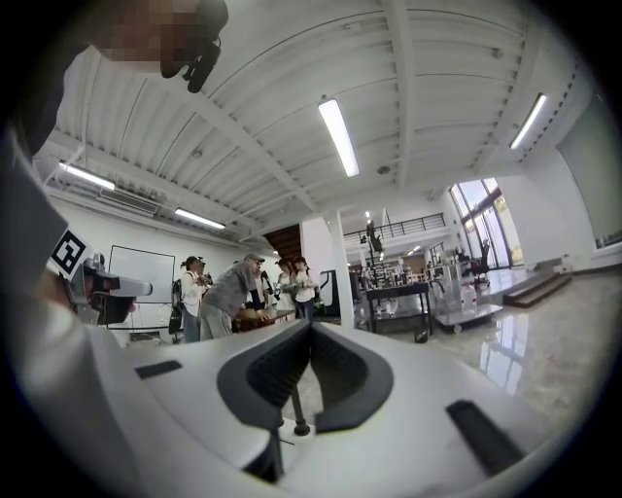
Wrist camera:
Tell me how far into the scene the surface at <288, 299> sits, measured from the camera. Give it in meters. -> 2.570
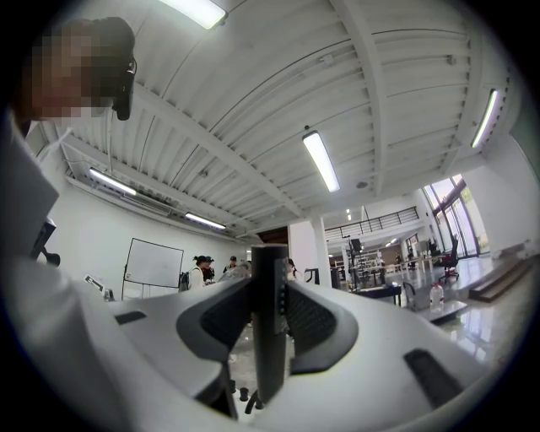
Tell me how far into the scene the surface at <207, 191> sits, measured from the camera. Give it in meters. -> 2.578
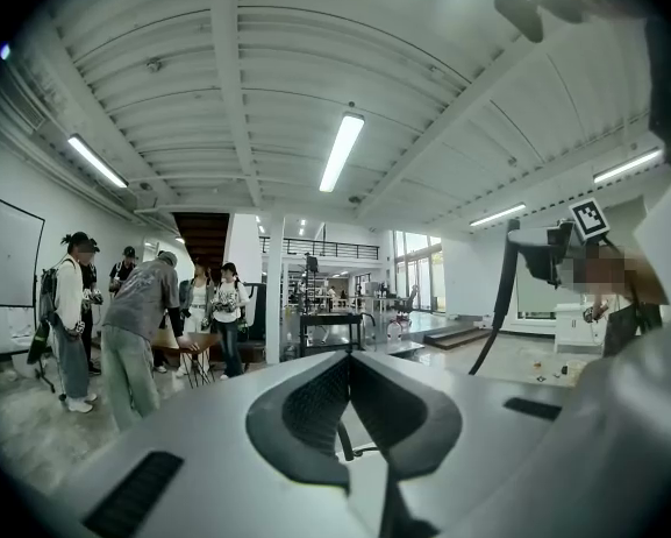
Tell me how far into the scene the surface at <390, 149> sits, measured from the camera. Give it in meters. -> 1.792
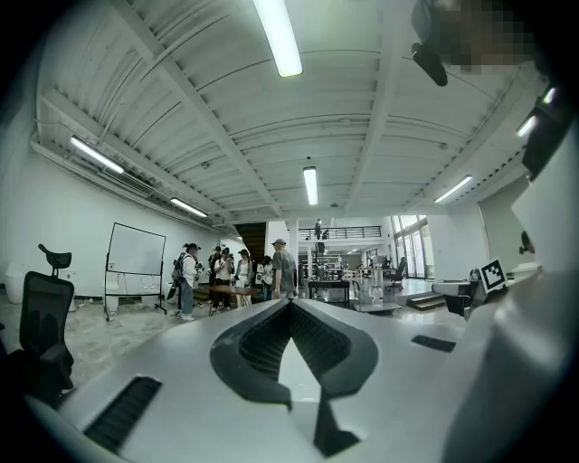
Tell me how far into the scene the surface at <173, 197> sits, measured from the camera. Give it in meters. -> 2.509
